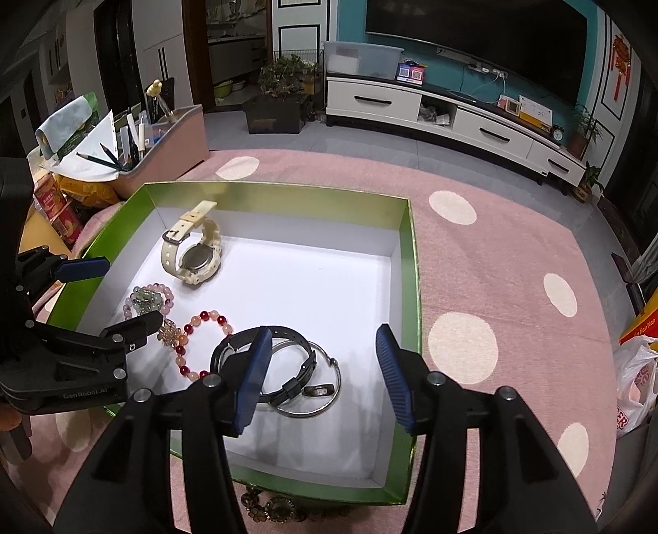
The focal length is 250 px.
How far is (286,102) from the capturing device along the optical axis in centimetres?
131.8

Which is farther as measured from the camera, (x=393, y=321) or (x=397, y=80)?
(x=397, y=80)

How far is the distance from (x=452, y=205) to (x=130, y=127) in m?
0.501

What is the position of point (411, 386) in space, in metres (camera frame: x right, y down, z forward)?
(0.028, 0.039, 0.073)

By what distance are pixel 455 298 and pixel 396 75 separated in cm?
161.3

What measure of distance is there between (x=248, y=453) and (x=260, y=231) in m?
0.201

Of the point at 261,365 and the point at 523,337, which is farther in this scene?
the point at 523,337

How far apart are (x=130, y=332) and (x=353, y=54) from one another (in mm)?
1698

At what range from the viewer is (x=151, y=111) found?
11.62 inches

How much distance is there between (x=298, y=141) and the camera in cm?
142.1

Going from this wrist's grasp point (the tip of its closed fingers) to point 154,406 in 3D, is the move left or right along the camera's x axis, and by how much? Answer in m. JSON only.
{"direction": "left", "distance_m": 0.055}

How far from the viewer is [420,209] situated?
304mm

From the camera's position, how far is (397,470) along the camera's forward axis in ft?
0.291

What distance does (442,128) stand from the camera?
4.380ft

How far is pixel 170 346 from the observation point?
18.1cm

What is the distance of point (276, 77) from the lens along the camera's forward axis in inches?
54.46

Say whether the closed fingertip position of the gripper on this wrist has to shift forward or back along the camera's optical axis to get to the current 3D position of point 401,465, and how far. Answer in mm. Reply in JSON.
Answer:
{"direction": "back", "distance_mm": 43}

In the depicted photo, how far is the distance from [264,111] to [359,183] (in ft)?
4.771

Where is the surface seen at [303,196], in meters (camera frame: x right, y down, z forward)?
(-0.019, -0.060, 0.207)

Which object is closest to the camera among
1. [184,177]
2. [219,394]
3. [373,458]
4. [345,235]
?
[219,394]

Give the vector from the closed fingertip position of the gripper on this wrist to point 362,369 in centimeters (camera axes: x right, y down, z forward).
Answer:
(2.7, 4.1, 4.9)

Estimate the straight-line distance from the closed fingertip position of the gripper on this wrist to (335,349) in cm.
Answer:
6.6

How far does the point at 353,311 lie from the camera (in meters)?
0.210

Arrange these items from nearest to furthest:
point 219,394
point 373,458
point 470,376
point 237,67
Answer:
point 219,394 → point 373,458 → point 470,376 → point 237,67

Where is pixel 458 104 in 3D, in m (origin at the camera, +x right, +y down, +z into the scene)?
(0.826, -1.007, 1.173)

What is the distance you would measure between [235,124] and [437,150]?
4.971 feet

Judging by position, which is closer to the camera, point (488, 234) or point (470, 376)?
point (470, 376)
